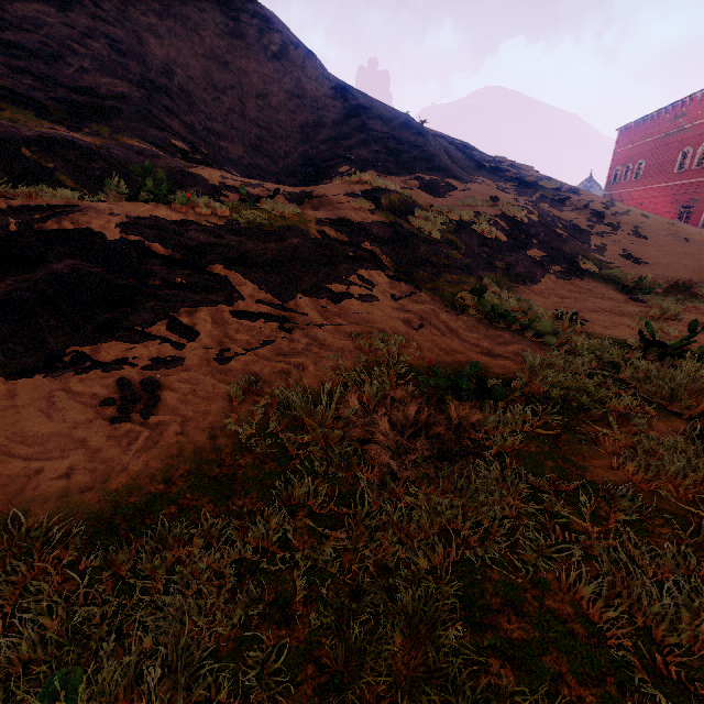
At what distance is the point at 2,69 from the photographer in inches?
278

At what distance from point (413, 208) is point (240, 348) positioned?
780 centimetres

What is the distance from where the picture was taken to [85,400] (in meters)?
2.67

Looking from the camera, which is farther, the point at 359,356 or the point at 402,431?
the point at 359,356

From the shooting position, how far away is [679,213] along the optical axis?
27.1 meters

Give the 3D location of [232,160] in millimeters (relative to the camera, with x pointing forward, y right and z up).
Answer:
(10984, -3724, 5990)

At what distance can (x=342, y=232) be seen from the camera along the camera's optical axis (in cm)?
638

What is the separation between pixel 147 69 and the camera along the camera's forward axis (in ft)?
31.8

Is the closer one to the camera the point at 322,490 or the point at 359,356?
the point at 322,490

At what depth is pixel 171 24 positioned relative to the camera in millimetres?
11086

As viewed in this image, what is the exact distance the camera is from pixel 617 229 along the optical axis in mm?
14070

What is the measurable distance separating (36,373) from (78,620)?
2.08 meters

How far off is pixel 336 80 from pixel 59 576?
19726mm

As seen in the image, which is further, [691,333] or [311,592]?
[691,333]

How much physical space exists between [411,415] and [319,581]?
1.39 meters

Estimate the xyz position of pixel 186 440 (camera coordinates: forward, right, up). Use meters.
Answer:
(2.54, -1.20, -0.64)

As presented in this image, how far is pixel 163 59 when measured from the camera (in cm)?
1038

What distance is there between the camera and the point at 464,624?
158cm

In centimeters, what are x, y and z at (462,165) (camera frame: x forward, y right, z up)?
(1670, 525, 885)

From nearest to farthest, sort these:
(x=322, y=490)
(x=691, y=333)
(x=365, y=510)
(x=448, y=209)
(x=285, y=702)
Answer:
1. (x=285, y=702)
2. (x=365, y=510)
3. (x=322, y=490)
4. (x=691, y=333)
5. (x=448, y=209)

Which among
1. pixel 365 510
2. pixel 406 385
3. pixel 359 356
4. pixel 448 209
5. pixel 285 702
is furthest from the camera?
pixel 448 209

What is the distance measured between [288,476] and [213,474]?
0.54 metres

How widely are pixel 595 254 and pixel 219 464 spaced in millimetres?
13093
